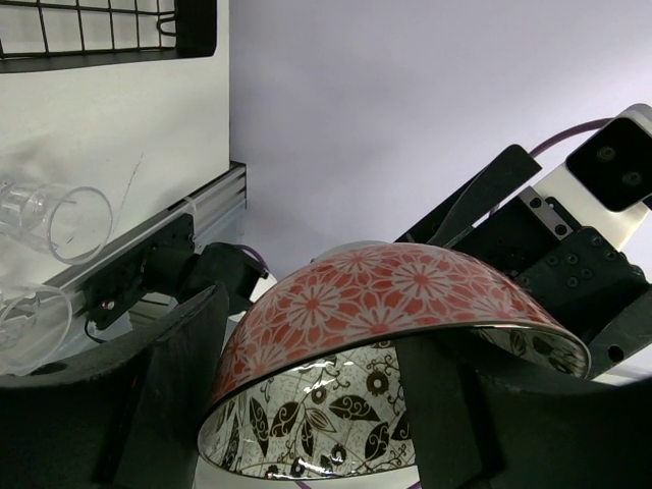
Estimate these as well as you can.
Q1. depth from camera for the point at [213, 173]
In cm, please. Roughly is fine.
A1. approx. 65 cm

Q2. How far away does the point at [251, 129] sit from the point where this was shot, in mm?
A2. approx. 705 mm

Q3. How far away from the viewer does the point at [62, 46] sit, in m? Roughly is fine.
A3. approx. 0.34 m

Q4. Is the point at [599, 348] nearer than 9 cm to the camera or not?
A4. no

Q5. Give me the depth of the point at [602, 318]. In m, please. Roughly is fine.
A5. approx. 0.20 m

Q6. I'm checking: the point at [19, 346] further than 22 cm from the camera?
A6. yes

